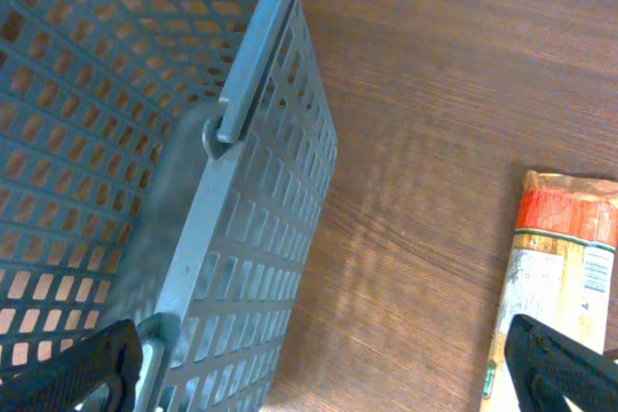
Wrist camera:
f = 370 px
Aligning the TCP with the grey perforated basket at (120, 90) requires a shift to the left.
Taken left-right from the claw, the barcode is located 0.244 m right.
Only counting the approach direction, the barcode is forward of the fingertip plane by 0.205 m.
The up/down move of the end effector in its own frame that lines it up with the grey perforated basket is 0.008 m up.
